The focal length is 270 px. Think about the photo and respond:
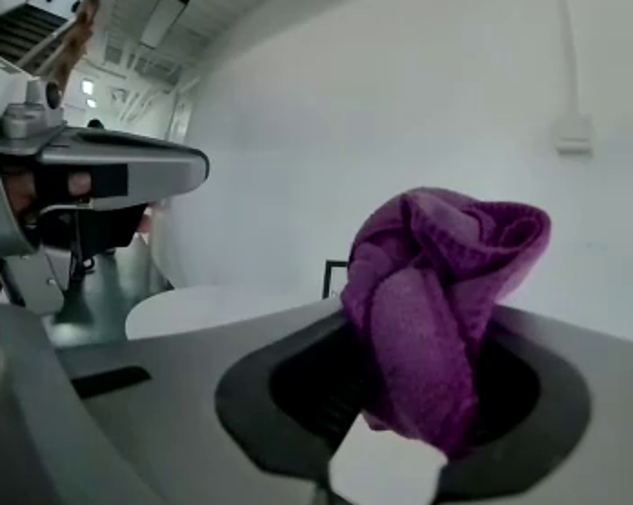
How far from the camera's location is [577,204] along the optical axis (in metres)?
0.430

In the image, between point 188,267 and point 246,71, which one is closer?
point 246,71

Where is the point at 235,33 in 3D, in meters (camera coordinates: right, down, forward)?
(-0.841, -1.799, 1.969)

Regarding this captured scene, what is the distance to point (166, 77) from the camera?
3517 mm

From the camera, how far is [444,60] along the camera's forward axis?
2.082 feet

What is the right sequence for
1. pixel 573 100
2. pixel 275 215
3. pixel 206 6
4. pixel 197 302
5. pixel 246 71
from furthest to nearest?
1. pixel 206 6
2. pixel 246 71
3. pixel 275 215
4. pixel 197 302
5. pixel 573 100

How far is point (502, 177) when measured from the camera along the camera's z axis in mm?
556

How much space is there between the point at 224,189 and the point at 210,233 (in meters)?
0.335

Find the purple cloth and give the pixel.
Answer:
(435, 282)

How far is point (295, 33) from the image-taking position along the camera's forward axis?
1252 millimetres

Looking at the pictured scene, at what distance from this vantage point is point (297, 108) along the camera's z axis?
1194 millimetres

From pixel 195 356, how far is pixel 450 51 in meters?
0.927

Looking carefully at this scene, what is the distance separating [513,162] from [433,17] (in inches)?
23.84

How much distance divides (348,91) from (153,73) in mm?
3974

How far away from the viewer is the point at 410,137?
0.750 meters

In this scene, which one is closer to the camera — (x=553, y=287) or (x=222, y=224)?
(x=553, y=287)

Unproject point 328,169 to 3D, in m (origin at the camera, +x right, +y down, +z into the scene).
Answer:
(0.037, -0.310, 1.033)

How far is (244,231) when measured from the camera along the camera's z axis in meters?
1.534
